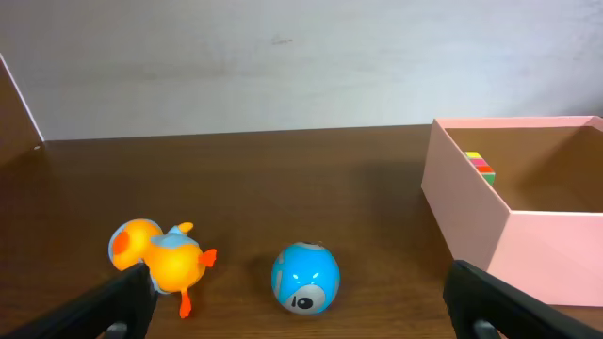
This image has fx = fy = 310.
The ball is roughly 0.056 m across.
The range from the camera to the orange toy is 0.271 m.
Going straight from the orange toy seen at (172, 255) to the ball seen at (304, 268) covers 0.121 m.
